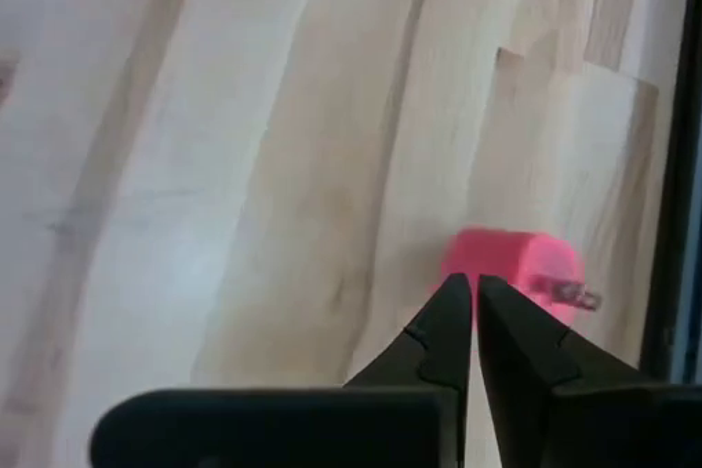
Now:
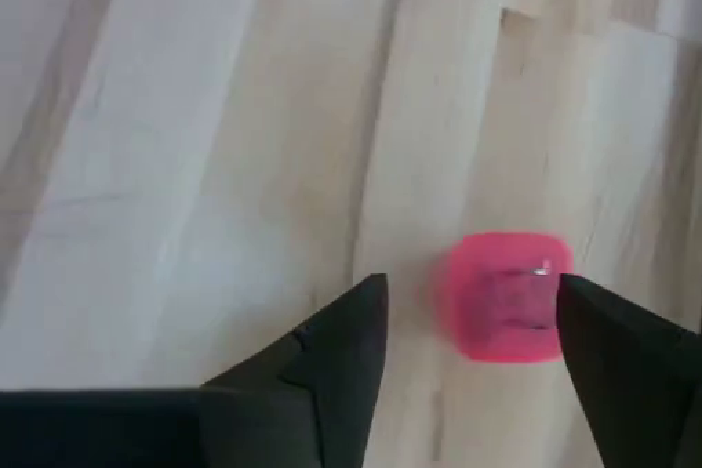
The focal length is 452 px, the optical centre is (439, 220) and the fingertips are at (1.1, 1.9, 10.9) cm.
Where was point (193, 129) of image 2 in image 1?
[244, 136]
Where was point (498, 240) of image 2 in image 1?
[493, 236]
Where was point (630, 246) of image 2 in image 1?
[594, 246]
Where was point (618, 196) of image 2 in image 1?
[586, 206]
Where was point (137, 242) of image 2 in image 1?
[197, 232]
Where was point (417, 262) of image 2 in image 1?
[426, 253]
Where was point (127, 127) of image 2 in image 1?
[189, 132]
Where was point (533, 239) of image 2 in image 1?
[520, 236]
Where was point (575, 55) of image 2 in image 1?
[556, 88]
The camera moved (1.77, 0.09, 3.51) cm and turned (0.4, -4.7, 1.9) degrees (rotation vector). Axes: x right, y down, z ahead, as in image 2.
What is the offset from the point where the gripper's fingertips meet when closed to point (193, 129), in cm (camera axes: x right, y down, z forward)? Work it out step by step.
Same point in image 1: (244, 136)
Lens distortion: small
Without the rotation = (244, 136) rotated by (-0.4, 4.7, -1.9) degrees = (284, 148)
Disparity in x = 284 − 193 = 91 px
Pixels from centre = 284 − 439 = -155 px
Depth = (focal length × move right − pixels from centre × move ahead) ÷ disparity = (452 × 1.77 − (-155) × 3.51) ÷ 91 = (800.04 − (-544.05)) ÷ 91 = 1344.09 ÷ 91 = 14.8 cm
Right of the camera = (x − centre x) × depth ÷ focal length = (193 − 439) × 14.8 ÷ 452 = -8.1 cm
Down from the camera = (y − centre y) × depth ÷ focal length = (129 − 220) × 14.8 ÷ 452 = -3.0 cm
From the fingertips = (right, down, depth) − fingertips = (-8.1, -3.0, 14.8) − (1.1, 1.9, 10.9) = (-9.2, -4.9, 3.9) cm
Between the fingers? no
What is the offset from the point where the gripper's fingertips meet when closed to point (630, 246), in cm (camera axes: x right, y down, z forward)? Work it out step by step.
Same point in image 1: (594, 246)
Lens distortion: small
Without the rotation = (594, 246) rotated by (-0.4, 4.7, -1.9) degrees = (638, 244)
Disparity in x = 638 − 630 = 8 px, too small to triangulate
Estimated depth ≈ 16.7 cm
Right of the camera = (x − centre x) × depth ÷ focal length = (630 − 439) × 16.7 ÷ 452 = 7.1 cm
Down from the camera = (y − centre y) × depth ÷ focal length = (246 − 220) × 16.7 ÷ 452 = 1.0 cm
From the fingertips = (right, down, depth) − fingertips = (7.1, 1.0, 16.7) − (1.1, 1.9, 10.9) = (6.0, -0.9, 5.8) cm
Between the fingers? no
